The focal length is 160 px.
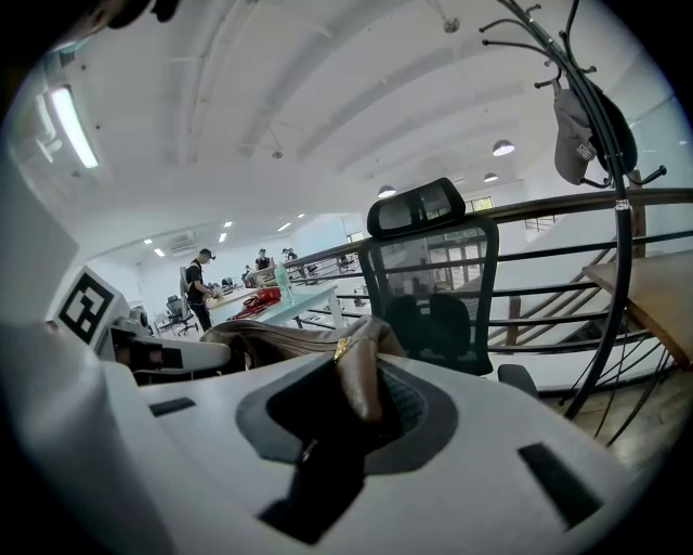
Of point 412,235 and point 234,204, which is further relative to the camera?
point 234,204

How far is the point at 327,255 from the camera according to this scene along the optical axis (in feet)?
4.262

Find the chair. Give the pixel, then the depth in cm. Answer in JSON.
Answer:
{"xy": [433, 271], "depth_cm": 52.0}

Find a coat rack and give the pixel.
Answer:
(590,108)

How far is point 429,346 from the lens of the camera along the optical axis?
53.3 cm

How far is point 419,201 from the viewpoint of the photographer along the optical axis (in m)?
0.538

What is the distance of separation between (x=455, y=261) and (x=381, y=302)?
1.043 ft

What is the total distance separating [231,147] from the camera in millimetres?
2328

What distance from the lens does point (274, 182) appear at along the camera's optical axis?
3497mm

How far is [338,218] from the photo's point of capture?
20.431 ft

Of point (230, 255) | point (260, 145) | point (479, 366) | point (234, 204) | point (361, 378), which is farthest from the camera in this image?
point (230, 255)

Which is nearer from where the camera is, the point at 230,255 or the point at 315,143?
the point at 315,143

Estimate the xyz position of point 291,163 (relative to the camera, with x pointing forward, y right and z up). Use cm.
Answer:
(353.3, -140.9, 274.7)

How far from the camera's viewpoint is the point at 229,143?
2.178 m

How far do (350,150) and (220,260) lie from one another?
502.0 cm

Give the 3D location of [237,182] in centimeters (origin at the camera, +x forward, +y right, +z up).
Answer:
(293.1, -243.1, 198.3)

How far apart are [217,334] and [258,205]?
4.178m

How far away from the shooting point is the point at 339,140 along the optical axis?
322.1cm

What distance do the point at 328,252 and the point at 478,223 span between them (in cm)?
104.3
